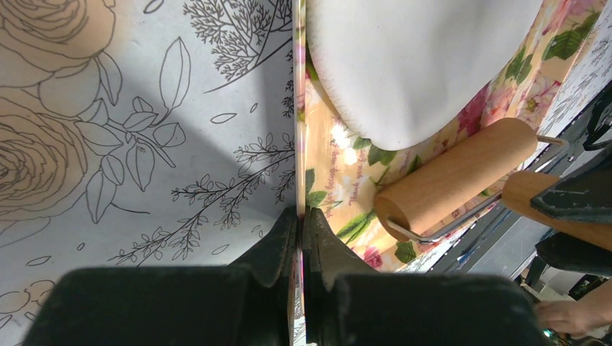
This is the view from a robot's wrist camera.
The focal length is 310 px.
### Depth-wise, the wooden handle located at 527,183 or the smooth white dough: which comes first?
The smooth white dough.

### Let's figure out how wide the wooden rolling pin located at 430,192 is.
3 cm.

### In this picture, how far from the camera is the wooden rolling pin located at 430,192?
17 cm.

